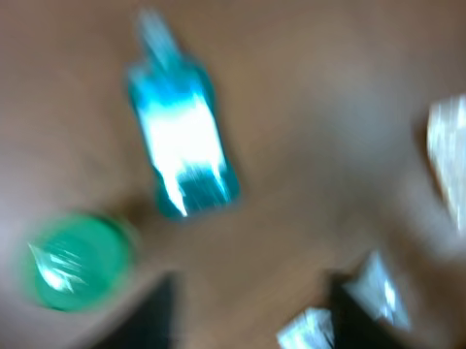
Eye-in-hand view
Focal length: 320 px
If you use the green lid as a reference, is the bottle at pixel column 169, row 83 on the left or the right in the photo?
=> Right
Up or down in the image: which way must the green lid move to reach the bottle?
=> Up
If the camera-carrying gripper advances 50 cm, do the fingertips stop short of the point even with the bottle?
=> No
